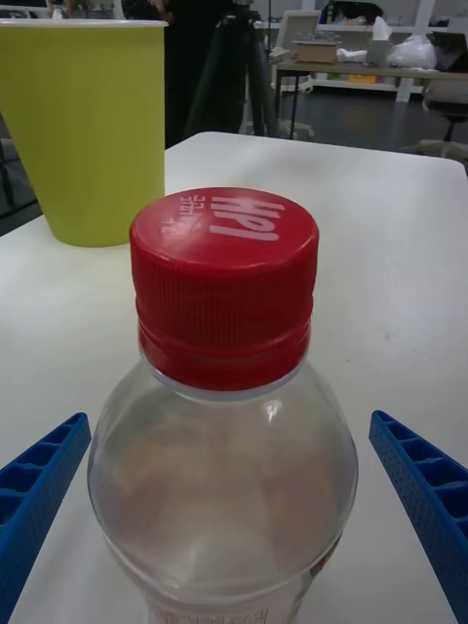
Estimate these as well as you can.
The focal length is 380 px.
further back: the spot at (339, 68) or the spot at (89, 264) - the spot at (339, 68)
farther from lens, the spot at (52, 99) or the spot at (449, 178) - the spot at (449, 178)
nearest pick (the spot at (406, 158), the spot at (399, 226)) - the spot at (399, 226)
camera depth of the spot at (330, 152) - 0.834 meters
